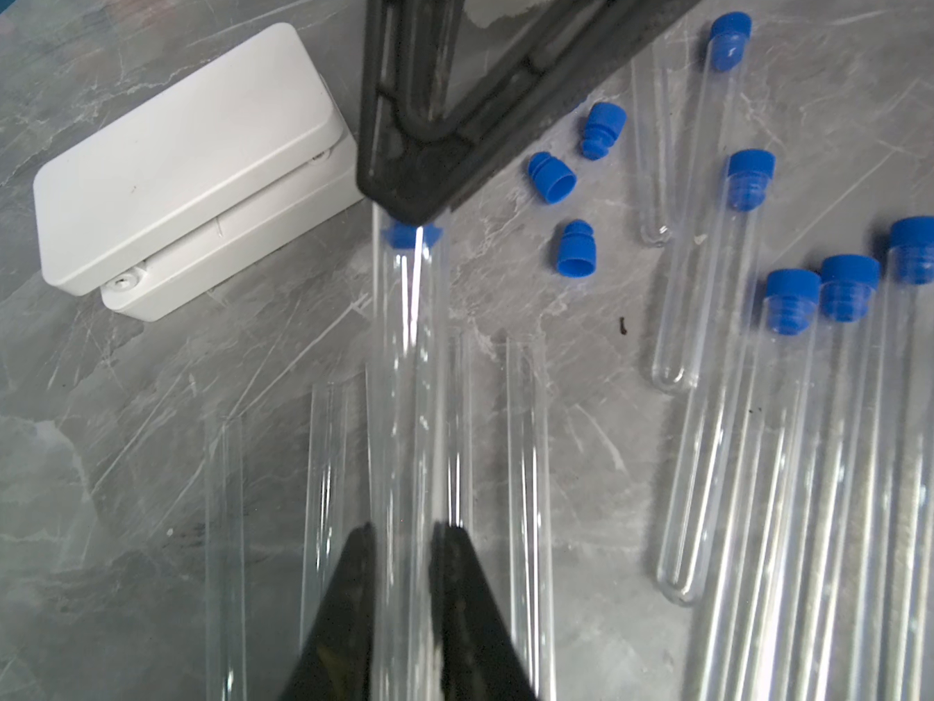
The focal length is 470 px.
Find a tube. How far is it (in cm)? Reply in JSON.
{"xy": [728, 282], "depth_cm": 18.5}
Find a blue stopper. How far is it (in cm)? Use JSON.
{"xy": [575, 262], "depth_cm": 19.9}
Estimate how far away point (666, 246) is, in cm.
19.4
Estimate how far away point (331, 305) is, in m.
0.222
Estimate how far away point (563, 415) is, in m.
0.184
